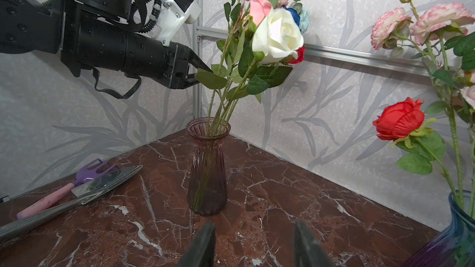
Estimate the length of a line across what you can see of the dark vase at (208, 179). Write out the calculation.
Actual size ≈ 22.5 cm
Endpoints: (208, 118), (208, 215)
Size in pixels = 215 - 118 = 97 px
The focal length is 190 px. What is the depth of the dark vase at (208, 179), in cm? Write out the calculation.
Distance = focal length × actual size / size in pixels = 190 × 22.5 / 97 = 44.1 cm
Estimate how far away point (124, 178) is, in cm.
53.7
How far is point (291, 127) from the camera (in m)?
0.73
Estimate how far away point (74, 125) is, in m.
0.60
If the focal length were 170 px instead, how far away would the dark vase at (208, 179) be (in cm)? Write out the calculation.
Distance = focal length × actual size / size in pixels = 170 × 22.5 / 97 = 39.4 cm
